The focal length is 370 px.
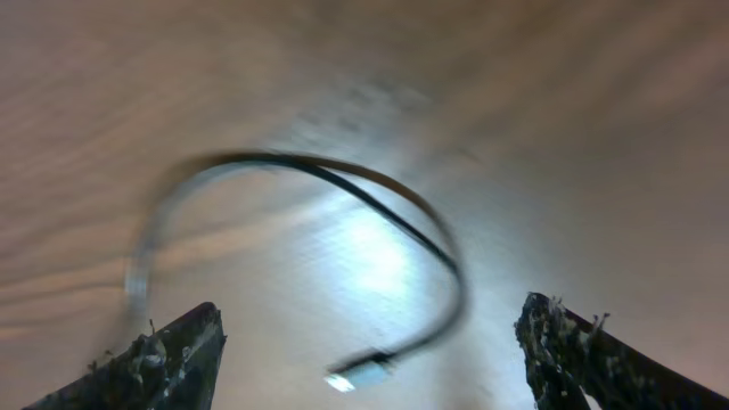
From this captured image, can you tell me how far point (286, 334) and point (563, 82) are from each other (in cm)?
20.1

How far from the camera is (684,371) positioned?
0.744ft

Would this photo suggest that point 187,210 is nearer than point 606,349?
No

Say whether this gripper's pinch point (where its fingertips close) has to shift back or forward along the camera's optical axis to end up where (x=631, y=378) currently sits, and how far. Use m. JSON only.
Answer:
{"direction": "back", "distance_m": 0.035}

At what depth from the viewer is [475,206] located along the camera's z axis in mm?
179

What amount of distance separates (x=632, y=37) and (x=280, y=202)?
0.163 m

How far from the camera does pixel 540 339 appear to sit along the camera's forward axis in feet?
0.292

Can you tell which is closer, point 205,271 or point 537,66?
point 537,66

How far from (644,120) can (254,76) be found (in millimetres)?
165

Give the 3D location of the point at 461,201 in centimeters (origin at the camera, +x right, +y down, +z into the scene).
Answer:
(4.8, -0.1, 17.8)

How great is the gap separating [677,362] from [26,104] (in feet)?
1.238

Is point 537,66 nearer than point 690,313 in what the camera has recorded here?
Yes

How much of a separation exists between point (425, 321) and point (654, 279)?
0.405 feet

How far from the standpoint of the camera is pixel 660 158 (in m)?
0.162

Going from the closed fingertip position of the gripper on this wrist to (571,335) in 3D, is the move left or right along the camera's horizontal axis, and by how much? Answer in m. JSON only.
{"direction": "right", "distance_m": 0.044}

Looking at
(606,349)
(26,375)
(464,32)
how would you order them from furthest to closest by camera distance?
(26,375) → (464,32) → (606,349)

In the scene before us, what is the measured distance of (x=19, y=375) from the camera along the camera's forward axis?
0.269 meters

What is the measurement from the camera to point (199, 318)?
0.295ft

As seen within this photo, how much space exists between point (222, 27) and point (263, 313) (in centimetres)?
15.7

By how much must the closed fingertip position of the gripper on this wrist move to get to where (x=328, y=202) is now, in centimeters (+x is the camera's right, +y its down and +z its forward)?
(-1.6, -3.5, 8.8)

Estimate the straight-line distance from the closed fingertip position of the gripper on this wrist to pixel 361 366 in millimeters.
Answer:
163

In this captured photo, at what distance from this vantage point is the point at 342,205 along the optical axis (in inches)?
7.20

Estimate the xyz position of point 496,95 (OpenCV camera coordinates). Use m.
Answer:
(0.056, -0.045, 0.153)

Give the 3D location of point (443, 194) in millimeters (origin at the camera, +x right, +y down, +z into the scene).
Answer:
(39, -4, 176)

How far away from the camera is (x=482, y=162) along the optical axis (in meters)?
0.167

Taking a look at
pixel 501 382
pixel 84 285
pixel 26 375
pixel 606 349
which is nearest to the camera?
pixel 606 349

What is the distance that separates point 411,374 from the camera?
0.242m
